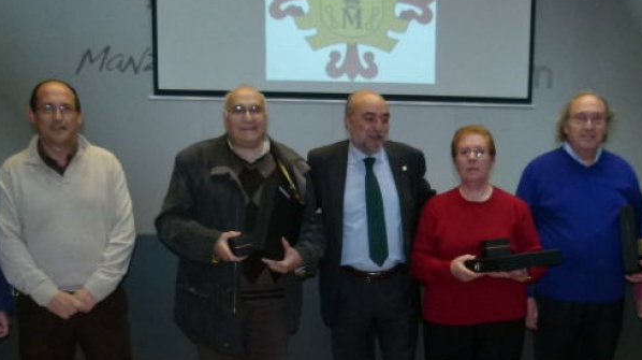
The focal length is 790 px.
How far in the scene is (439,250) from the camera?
9.69ft

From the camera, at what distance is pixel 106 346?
2975 millimetres

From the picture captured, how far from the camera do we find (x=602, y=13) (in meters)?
4.42

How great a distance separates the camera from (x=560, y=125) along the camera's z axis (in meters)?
3.15

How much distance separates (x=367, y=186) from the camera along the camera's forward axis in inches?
121

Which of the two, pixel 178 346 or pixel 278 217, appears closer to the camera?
pixel 278 217

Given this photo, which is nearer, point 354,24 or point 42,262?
point 42,262

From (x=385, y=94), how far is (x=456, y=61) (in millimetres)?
424

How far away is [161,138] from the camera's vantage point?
13.8ft

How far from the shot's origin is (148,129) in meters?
4.19

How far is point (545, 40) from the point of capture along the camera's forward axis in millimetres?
4387

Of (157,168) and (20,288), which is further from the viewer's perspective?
(157,168)

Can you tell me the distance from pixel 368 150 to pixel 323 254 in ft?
1.45

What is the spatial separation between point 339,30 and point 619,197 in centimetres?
180

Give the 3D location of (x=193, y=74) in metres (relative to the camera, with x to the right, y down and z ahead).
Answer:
(-0.64, -0.53, 4.18)

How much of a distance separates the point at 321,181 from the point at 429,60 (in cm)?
146

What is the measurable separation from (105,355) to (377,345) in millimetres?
1545

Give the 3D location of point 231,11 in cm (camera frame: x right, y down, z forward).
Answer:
(-45, -85, 419)

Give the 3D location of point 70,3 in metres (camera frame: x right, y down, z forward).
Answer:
(-1.23, -0.86, 4.13)

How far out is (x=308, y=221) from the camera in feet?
10.2

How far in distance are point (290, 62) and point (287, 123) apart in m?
0.31
